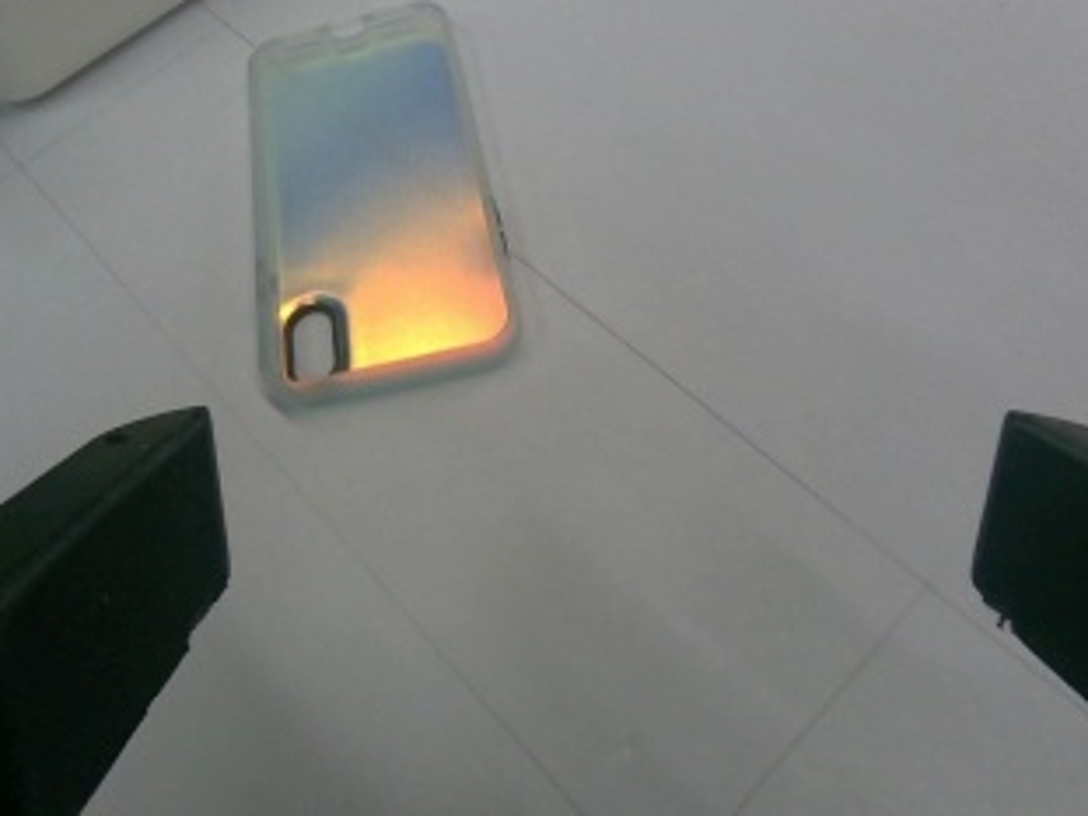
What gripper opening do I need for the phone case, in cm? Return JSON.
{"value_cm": 7.6}
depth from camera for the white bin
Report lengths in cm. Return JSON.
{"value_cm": 25.8}
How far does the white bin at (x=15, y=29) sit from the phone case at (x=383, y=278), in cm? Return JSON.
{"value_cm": 16.0}
